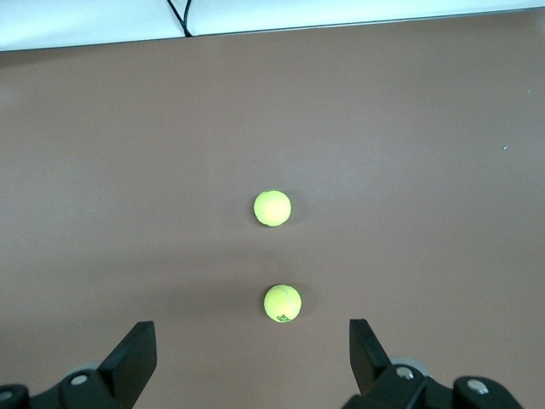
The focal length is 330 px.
Q: Check the distance from my fingertips to the yellow tennis ball located at (283,298).
A: about 43.4 cm
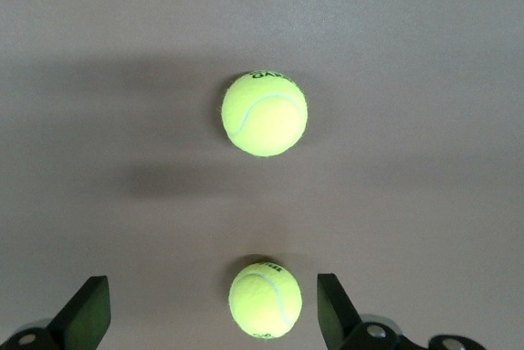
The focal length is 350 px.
Q: Check the distance from my fingertips to the ball located at (264,113).
A: about 13.0 cm
